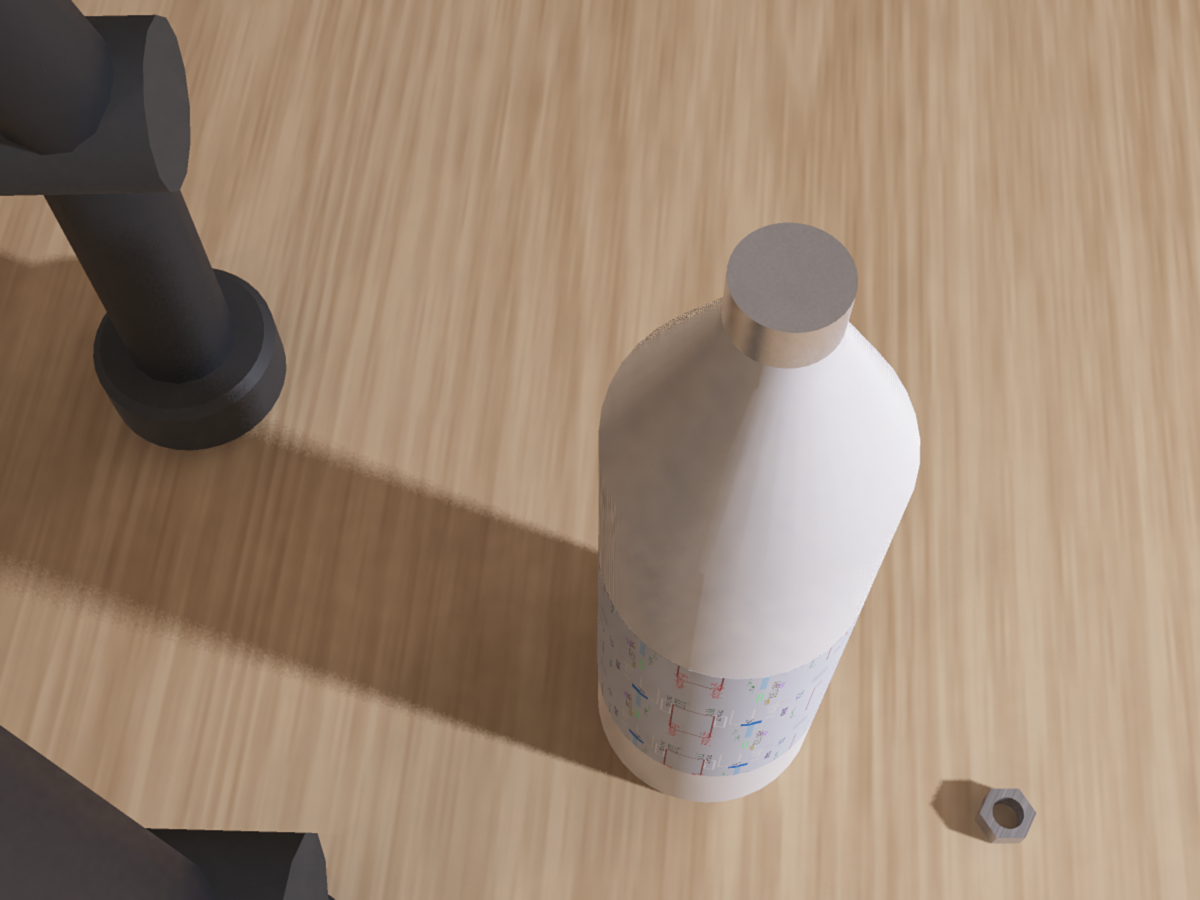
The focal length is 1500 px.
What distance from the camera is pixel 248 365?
650 mm

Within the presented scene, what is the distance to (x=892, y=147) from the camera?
0.748m

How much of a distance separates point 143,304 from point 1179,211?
0.485 m

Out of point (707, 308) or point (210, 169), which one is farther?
point (210, 169)

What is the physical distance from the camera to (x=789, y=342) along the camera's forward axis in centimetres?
33.9

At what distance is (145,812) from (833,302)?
390 millimetres

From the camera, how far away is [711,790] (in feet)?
1.913

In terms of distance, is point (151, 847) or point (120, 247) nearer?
point (151, 847)

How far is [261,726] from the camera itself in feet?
2.013

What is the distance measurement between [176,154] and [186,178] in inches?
8.56

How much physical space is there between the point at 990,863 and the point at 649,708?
0.558ft

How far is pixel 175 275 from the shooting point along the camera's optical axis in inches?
23.05

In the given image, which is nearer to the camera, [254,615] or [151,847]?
[151,847]

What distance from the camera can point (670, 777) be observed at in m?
0.577

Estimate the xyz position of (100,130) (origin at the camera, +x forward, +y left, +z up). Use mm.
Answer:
(494, 164, 105)

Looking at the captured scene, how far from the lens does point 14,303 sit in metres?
0.705

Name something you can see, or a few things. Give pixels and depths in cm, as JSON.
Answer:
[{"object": "bottle", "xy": [743, 516], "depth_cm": 38.0}]

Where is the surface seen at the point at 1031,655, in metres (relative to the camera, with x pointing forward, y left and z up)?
(0.628, -0.180, -0.086)
